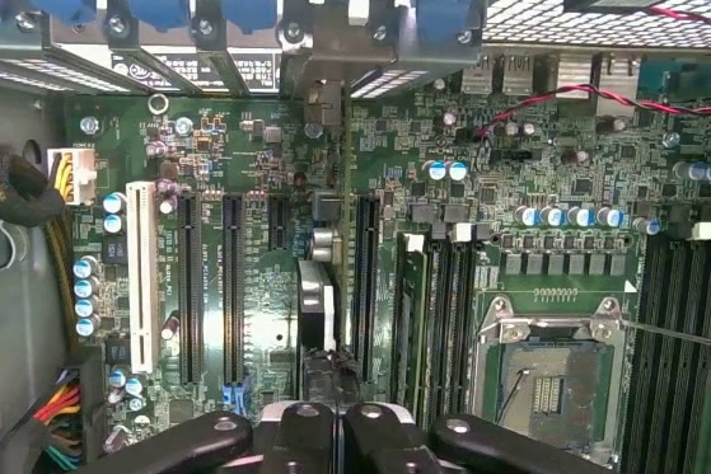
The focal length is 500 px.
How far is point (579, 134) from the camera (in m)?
0.23
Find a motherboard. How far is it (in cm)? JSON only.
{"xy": [480, 261], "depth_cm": 24.0}
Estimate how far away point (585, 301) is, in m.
0.24
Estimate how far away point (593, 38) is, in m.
0.18
